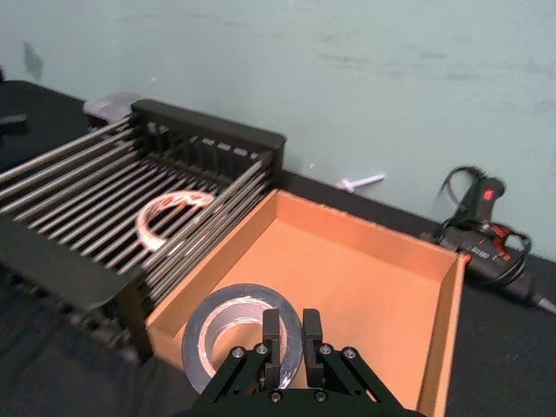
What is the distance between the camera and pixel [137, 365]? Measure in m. 0.259 meters.
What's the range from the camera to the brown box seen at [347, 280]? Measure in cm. 33.9 centimeters.
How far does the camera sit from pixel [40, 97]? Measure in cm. 68.9 centimeters.
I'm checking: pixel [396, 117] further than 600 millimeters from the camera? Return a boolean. False
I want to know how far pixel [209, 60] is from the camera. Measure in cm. 48.6 centimeters.
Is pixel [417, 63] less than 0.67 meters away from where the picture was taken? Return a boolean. True
